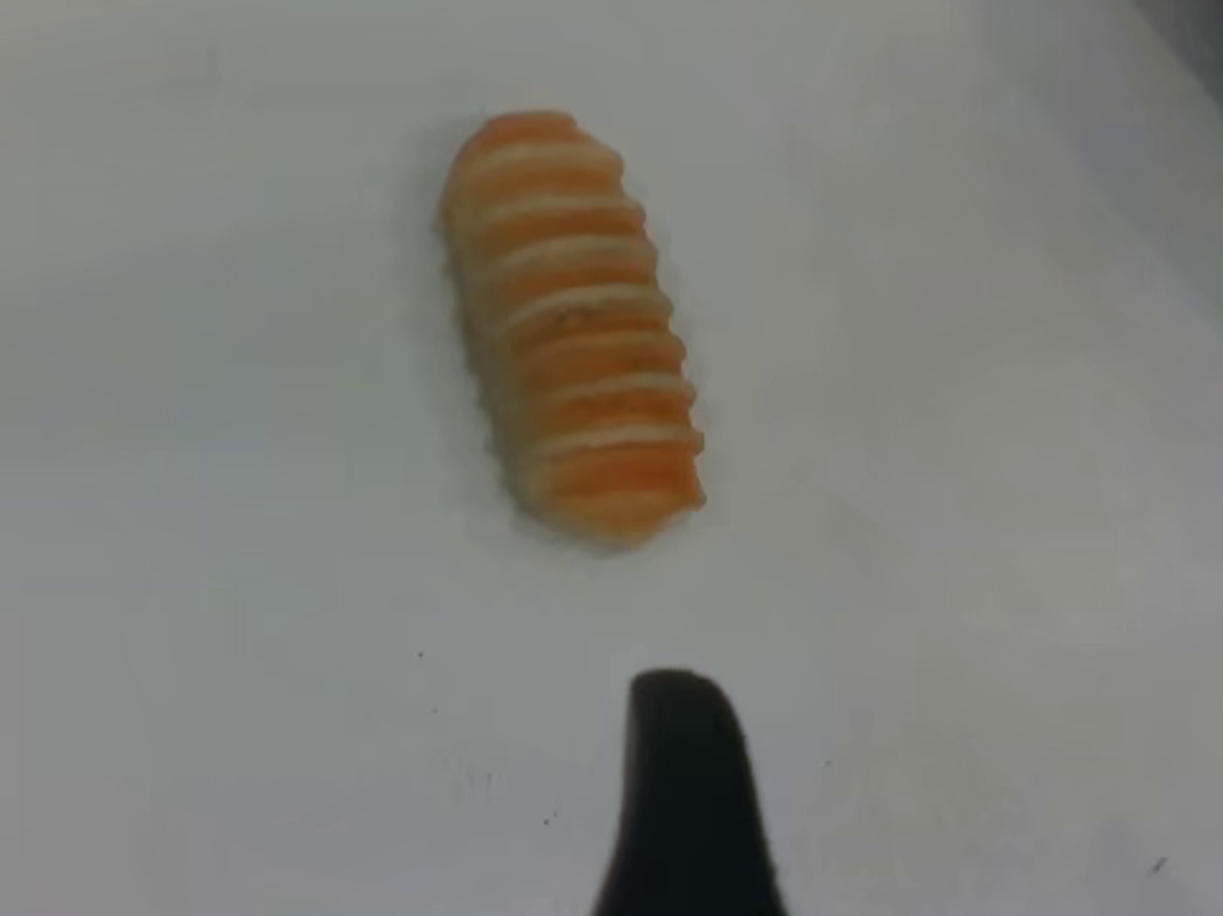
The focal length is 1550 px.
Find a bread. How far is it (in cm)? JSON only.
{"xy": [575, 321], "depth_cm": 47.0}
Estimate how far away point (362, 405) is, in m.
0.497
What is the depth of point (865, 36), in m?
0.568
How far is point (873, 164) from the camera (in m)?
0.548
